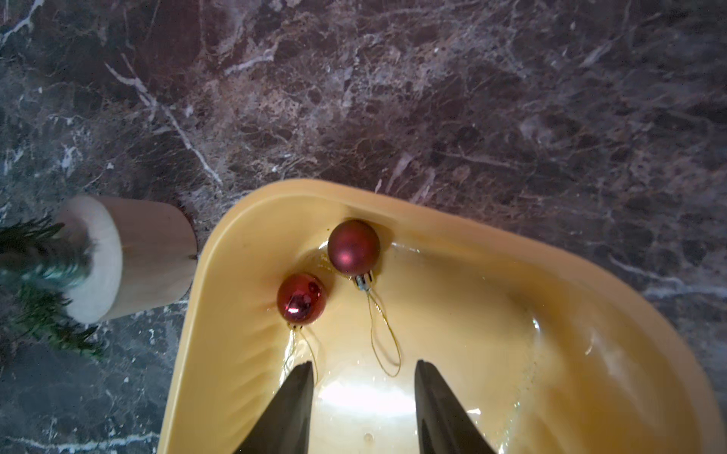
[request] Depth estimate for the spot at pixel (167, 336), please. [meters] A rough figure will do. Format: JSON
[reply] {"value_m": 0.21}
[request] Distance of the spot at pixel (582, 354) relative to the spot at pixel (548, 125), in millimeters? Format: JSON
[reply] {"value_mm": 96}
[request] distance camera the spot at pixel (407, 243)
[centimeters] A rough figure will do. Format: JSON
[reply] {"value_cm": 14}
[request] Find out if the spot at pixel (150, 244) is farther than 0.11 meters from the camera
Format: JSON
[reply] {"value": true}
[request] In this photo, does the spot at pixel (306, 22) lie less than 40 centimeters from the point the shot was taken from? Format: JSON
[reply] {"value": true}
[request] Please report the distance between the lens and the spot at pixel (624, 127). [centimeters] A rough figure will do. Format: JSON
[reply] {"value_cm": 11}
